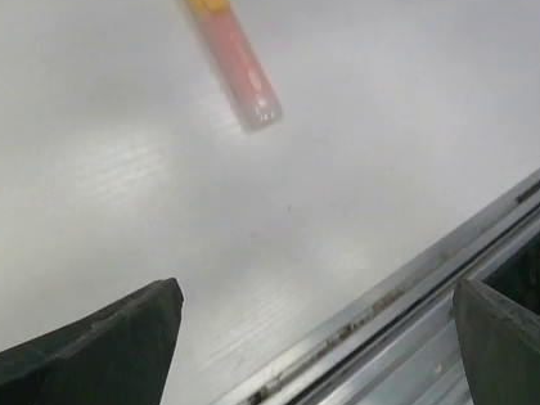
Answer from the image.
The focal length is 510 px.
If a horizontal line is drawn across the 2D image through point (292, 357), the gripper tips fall above it.
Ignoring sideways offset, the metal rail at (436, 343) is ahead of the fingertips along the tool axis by 3.8 inches.
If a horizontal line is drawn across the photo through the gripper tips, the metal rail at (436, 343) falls below it.
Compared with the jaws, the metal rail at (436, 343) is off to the right.
